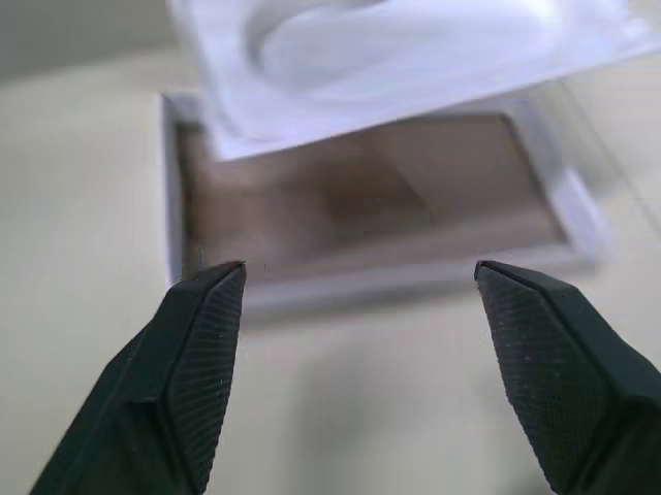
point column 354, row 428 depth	12cm
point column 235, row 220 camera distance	18cm
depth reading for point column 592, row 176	22cm
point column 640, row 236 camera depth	21cm
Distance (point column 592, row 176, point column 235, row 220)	19cm
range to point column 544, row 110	24cm
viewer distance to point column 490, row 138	22cm
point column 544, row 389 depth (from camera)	7cm
